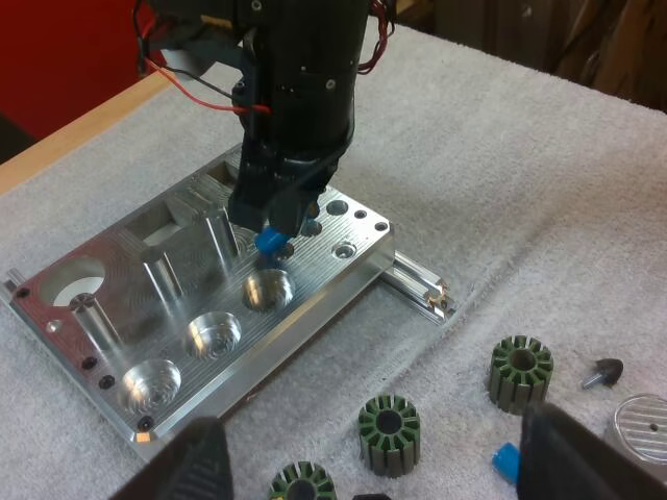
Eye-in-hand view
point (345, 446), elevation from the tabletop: 0 centimeters
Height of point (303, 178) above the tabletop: 16 centimeters
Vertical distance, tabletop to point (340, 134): 18 centimeters
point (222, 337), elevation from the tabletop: 5 centimeters
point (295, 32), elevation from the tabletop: 24 centimeters
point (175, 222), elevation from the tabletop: 4 centimeters
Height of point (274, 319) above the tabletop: 5 centimeters
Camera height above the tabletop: 40 centimeters
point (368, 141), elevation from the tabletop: 0 centimeters
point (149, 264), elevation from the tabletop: 9 centimeters
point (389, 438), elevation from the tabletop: 3 centimeters
